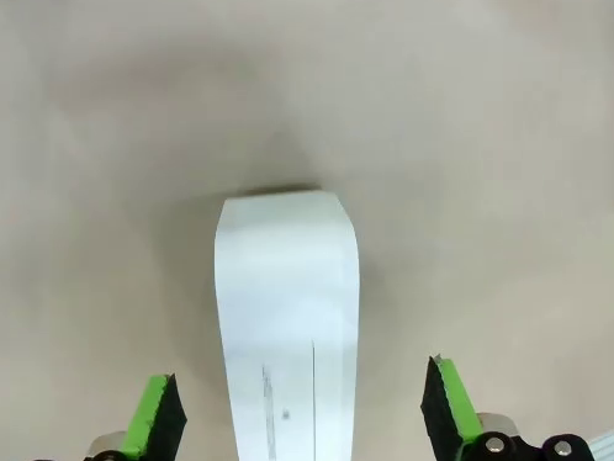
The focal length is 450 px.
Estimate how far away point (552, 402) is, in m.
0.267
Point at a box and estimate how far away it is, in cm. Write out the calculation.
Position in the image: (286, 338)
Endpoints: (222, 347), (356, 347)
Apparent size = 356 - 222 = 134 px
Real size ~ 4.6 cm
Depth = focal length * real size / apparent size = 450 * 4.6 / 134 = 15.4 cm
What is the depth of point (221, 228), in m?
0.157
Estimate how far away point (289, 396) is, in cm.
15.7
